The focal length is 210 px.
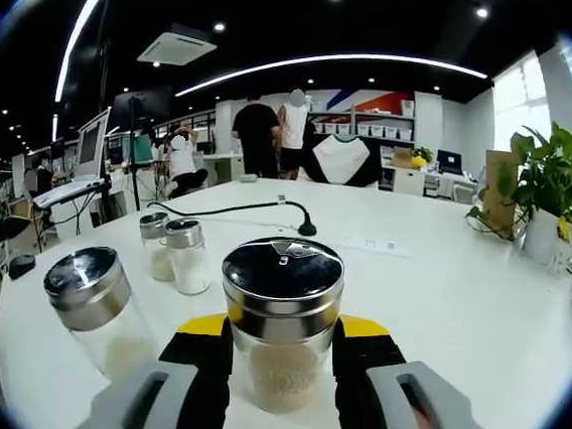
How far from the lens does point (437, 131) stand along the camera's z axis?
11.321 ft

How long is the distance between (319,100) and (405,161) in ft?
10.957

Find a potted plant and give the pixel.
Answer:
(541, 196)

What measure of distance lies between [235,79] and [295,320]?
5883 millimetres

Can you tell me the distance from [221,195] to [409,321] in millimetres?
680

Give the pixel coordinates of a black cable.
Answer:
[235, 209]

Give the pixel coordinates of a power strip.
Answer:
(376, 245)

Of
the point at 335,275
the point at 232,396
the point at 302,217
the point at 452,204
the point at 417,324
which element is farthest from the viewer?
the point at 452,204

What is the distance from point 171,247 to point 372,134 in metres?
4.706

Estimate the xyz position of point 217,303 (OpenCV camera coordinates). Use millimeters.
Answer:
(-79, 102, 220)

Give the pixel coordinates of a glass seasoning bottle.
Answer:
[283,327]

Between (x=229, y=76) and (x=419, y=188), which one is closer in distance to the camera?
(x=419, y=188)

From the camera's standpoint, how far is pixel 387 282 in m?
0.256

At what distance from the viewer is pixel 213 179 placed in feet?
12.248

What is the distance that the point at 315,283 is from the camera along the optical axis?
7.6cm

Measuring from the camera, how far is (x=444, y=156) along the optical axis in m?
2.236

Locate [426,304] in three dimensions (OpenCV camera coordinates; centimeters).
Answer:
(17.5, 11.0, 20.3)

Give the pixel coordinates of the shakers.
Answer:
(174, 252)

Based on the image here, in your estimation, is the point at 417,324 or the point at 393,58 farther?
the point at 393,58

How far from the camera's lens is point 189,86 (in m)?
3.803

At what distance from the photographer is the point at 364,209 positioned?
0.585m

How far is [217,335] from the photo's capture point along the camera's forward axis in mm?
77
